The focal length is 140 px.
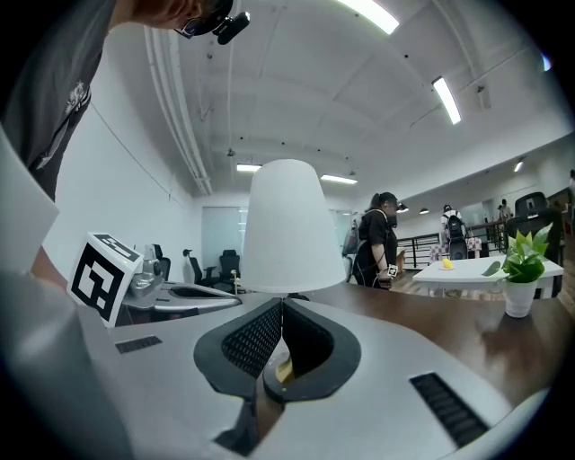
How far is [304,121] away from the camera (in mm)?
2519

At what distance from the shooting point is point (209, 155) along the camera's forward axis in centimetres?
263.3

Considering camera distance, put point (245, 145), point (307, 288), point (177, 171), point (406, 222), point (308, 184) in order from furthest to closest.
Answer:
point (406, 222)
point (245, 145)
point (177, 171)
point (308, 184)
point (307, 288)

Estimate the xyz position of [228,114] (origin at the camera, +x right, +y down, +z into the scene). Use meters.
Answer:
(-0.838, -1.689, 1.544)

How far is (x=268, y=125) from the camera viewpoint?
256.8cm

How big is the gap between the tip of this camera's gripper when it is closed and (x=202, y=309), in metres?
0.084

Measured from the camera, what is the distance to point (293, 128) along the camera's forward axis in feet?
8.828

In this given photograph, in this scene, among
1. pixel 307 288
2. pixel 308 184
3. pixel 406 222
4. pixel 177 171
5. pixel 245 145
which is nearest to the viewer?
pixel 307 288

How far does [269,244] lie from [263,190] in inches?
2.95

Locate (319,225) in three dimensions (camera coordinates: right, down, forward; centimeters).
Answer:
(4.1, -0.5, 16.5)

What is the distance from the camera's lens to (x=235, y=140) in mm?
2886

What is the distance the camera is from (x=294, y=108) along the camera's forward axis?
7.122 feet

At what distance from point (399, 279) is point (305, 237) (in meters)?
3.858

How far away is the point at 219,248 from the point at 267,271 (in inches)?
145.90

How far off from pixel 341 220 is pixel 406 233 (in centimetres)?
270.2

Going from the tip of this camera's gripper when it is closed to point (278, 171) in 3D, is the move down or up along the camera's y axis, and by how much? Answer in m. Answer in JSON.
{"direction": "up", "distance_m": 0.134}

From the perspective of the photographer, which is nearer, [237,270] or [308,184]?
[308,184]

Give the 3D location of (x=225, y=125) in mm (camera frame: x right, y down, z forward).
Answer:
(-1309, -2285, 2390)

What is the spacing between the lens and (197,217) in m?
3.301

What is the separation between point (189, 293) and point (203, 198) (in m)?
4.053

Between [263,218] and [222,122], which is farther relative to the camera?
[222,122]

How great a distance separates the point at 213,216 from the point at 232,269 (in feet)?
4.937

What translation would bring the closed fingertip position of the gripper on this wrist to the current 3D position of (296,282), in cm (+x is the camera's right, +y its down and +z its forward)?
(1.8, 0.2, 3.1)

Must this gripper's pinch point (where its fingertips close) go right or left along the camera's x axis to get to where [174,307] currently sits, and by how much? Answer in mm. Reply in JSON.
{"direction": "left", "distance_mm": 94}

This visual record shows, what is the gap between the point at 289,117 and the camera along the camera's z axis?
2390mm

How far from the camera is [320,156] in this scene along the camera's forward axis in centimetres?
364.4

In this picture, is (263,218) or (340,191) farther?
(340,191)
